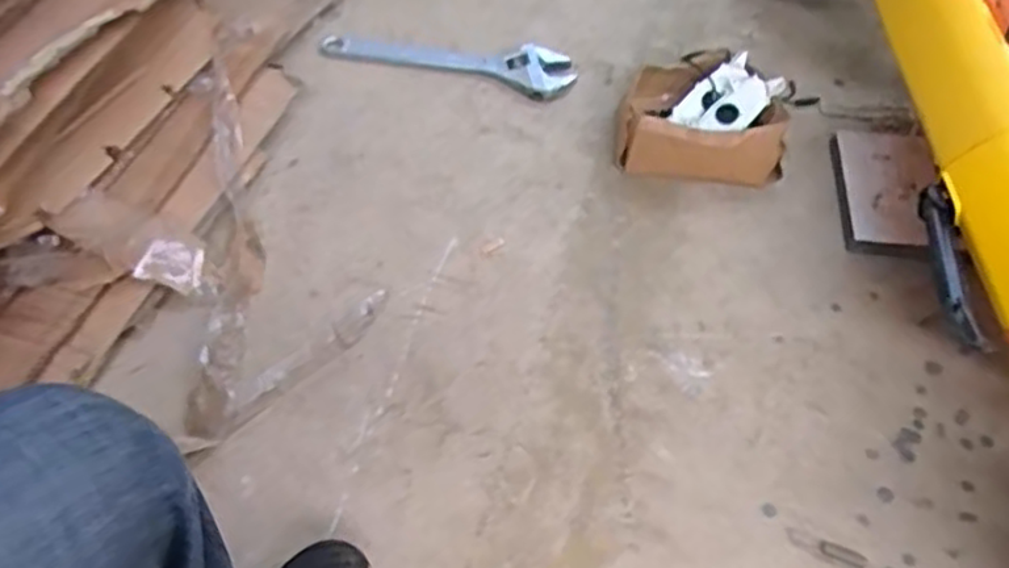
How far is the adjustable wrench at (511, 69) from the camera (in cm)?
108.2
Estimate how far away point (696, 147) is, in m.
0.965
